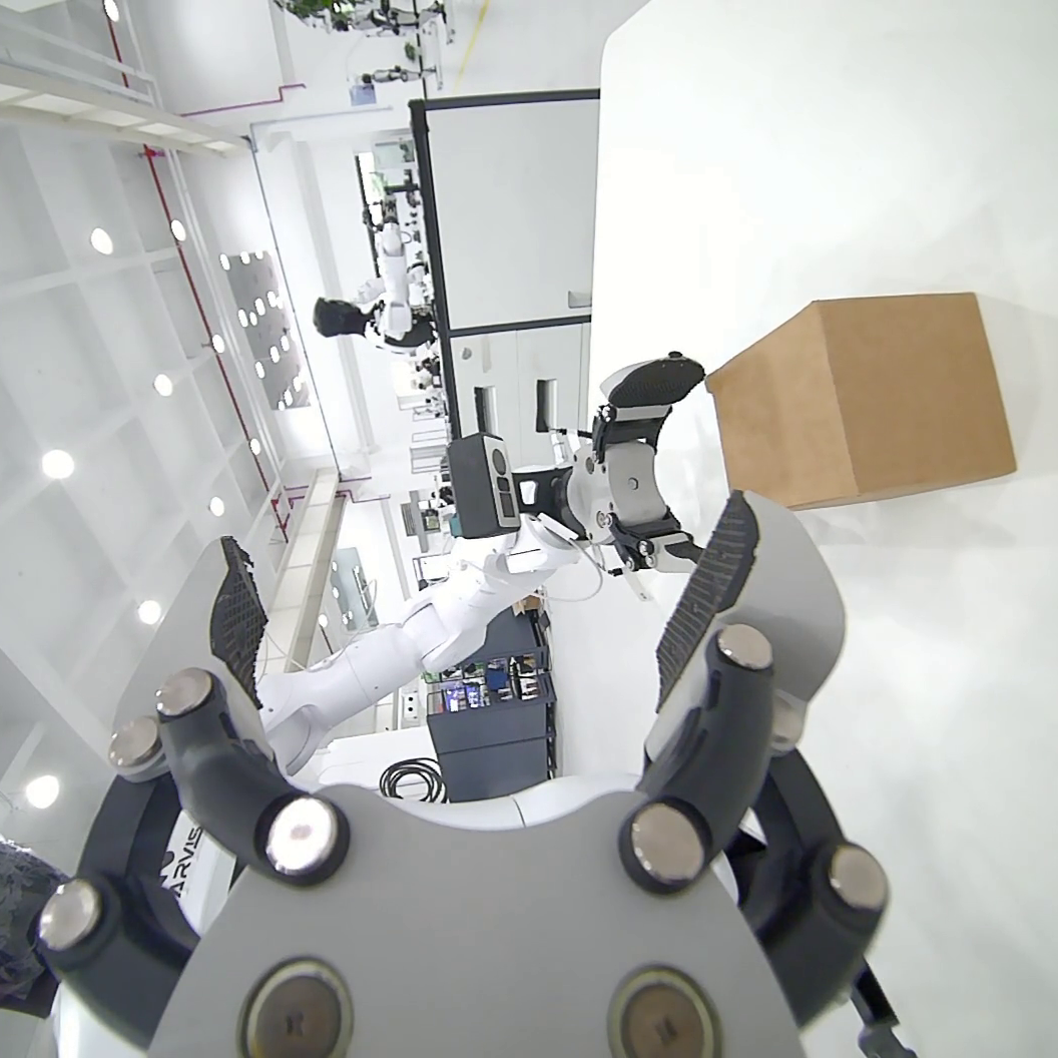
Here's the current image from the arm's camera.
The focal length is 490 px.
From where the picture was taken, the carton at (x=867, y=404) is about 19.2 centimeters away.
The breadth of the carton at (x=867, y=404) is about 8.5 centimeters.
